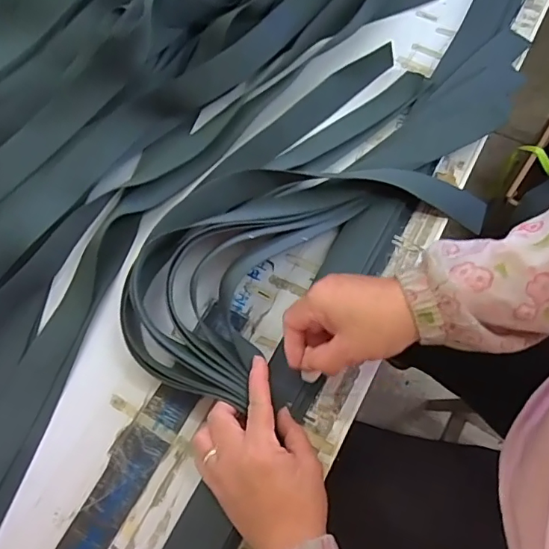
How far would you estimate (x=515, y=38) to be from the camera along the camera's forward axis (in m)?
0.578

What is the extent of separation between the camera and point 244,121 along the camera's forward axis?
58.0 cm

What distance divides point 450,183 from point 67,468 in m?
0.468

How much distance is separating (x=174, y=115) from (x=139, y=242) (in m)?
0.148

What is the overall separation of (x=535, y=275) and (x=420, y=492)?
31.7 centimetres

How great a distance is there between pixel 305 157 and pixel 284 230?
12.6 centimetres

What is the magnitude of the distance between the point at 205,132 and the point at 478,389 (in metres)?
0.436

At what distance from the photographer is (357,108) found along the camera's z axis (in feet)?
1.856

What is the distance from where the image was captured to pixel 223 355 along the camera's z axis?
0.430m

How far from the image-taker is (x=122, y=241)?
516 millimetres

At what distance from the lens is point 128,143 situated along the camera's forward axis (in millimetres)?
545

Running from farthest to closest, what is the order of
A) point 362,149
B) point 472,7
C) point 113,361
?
point 472,7
point 362,149
point 113,361

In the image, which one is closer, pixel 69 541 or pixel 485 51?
pixel 69 541

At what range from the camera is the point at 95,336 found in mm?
501

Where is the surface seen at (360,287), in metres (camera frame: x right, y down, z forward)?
(0.065, 0.009, 0.373)

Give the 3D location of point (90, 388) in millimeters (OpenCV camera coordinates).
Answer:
(-176, 108, 483)

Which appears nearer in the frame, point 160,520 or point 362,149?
point 160,520

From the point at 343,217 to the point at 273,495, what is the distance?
0.260m

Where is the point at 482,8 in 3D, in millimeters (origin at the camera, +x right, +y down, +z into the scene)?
(264, -338, 606)

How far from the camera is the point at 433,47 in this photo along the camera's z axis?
0.599 meters

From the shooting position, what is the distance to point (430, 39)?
1.977ft

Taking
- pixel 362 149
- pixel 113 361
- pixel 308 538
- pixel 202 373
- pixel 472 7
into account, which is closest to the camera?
pixel 308 538

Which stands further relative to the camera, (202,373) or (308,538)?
(202,373)
